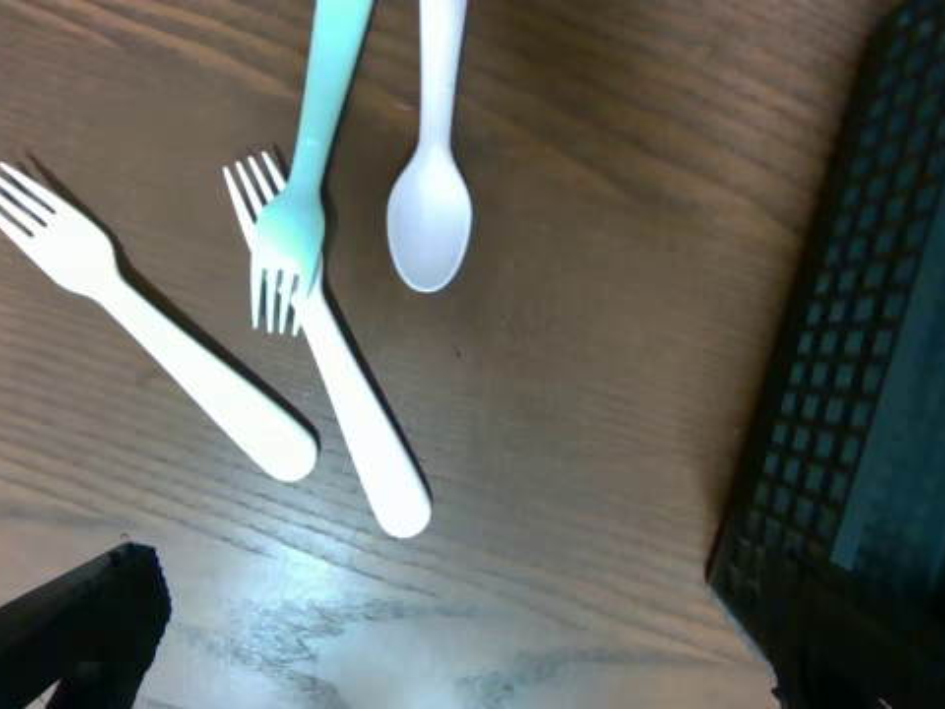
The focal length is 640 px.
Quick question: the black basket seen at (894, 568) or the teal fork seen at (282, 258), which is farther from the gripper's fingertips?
the black basket

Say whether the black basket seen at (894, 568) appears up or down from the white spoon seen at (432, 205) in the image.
down

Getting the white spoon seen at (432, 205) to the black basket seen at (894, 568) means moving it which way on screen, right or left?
right

